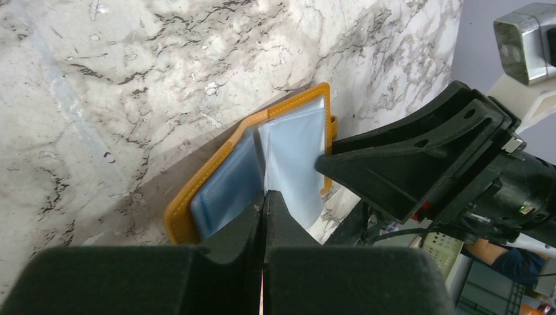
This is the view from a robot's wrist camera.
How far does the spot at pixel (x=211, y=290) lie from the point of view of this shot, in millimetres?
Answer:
42 millimetres from the camera.
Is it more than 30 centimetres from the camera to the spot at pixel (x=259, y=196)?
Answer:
nope
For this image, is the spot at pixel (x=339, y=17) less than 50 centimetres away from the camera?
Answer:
yep
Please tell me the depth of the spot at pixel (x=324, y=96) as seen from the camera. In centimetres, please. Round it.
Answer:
Around 21 centimetres.
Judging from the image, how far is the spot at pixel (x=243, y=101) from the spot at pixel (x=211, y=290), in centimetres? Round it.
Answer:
Roughly 14 centimetres in a straight line.
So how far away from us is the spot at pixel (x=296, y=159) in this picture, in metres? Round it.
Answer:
The depth is 0.21 metres.
